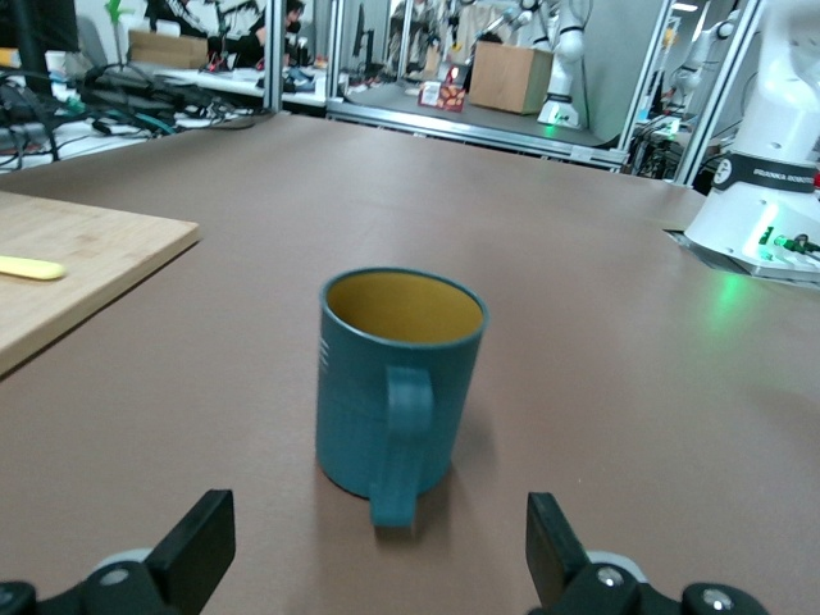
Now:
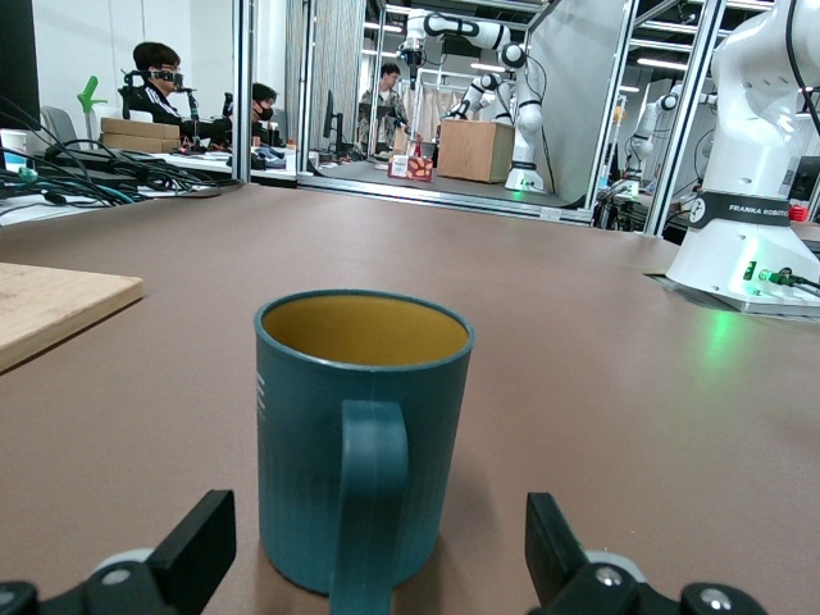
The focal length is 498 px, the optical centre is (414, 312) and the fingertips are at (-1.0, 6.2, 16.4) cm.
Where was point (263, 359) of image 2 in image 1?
[326, 329]
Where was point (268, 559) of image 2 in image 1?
[322, 470]
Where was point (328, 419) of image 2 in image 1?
[375, 377]
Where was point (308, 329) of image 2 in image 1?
[357, 302]
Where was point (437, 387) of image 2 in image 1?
[457, 354]
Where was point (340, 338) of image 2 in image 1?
[382, 310]
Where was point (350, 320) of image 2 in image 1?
[390, 294]
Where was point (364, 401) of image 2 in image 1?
[403, 368]
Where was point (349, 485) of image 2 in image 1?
[392, 427]
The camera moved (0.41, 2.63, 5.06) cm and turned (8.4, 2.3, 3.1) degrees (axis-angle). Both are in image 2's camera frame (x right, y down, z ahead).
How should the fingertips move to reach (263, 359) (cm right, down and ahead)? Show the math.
Match in image 1: (326, 329)
Lens distortion: small
Corrected for the turn = (326, 329) rotated by (-8.4, -2.3, -3.1) degrees = (307, 409)
Shift in y = 409 - 359 = 50 px
Pixels from centre = 409 - 312 = 97 px
Depth = (focal length * move down - pixels from centre * move ahead) / shift = (498 * 2.63 - 97 * 5.06) / 50 = (1309.74 - 490.82) / 50 = 818.92 / 50 = 16.4 cm
Right of the camera = (x - centre x) * depth / focal length = (263 - 414) * 16.4 / 498 = -5.0 cm
Down from the camera = (y - centre y) * depth / focal length = (359 - 312) * 16.4 / 498 = 1.5 cm
Offset = (right, down, depth) - fingertips = (-5.0, 1.5, 16.4) - (-1.0, 6.2, 16.4) = (-4.0, -4.7, 0.0) cm
Is that point where the fingertips would close? no
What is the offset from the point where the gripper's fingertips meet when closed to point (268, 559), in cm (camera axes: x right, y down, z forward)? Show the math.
Match in image 1: (322, 470)
Lens distortion: small
Corrected for the turn = (322, 470) rotated by (-8.4, -2.3, -3.1) degrees = (306, 562)
Shift in x = 306 - 268 = 38 px
Pixels from centre = 306 - 414 = -108 px
Depth = (focal length * move right - pixels from centre * move ahead) / shift = (498 * 0.41 - (-108) * 5.06) / 38 = (204.18 - (-546.48)) / 38 = 750.66 / 38 = 19.8 cm
Right of the camera = (x - centre x) * depth / focal length = (268 - 414) * 19.8 / 498 = -5.8 cm
Down from the camera = (y - centre y) * depth / focal length = (559 - 312) * 19.8 / 498 = 9.8 cm
Offset = (right, down, depth) - fingertips = (-5.8, 9.8, 19.8) - (-1.0, 6.2, 16.4) = (-4.8, 3.6, 3.4) cm
Is that point where the fingertips would close? no
